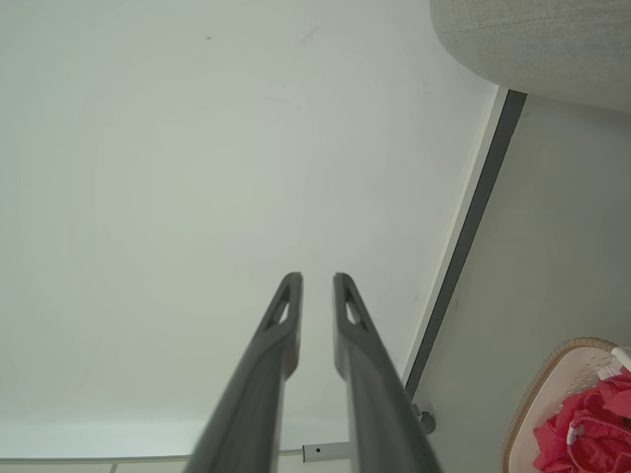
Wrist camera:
Comparing the point at x=471, y=240 and the point at x=181, y=132, the smaller distance from the camera belongs to the point at x=181, y=132.
The z-distance from the camera to the point at x=480, y=413 is 70.2 cm.
The point at x=417, y=320 sits deeper in the scene than the point at x=485, y=295, by 13.4 cm.
